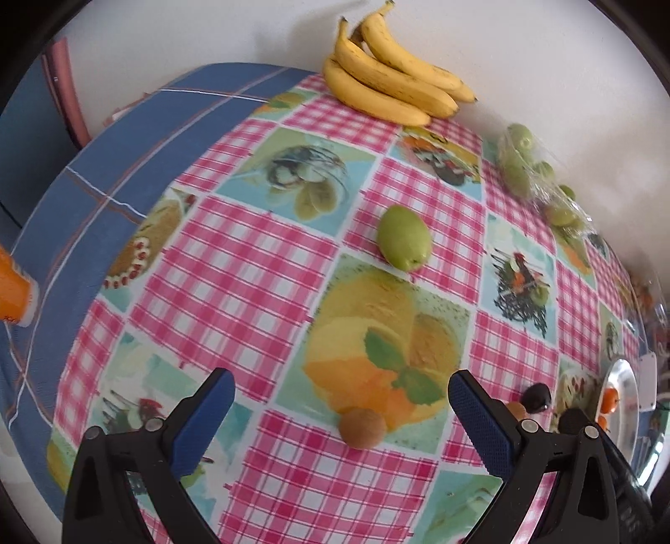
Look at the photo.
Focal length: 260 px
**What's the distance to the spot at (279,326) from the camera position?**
around 0.163 metres

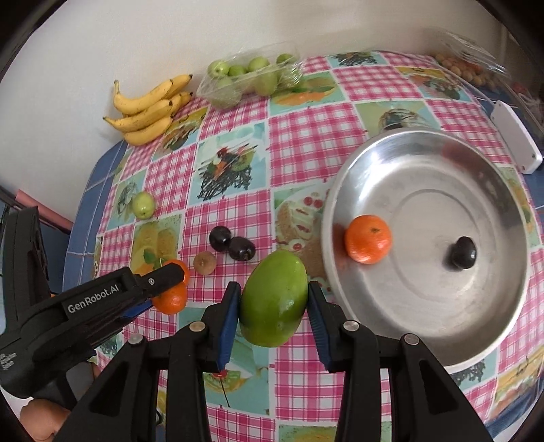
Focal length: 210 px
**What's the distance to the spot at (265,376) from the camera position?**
around 0.167 metres

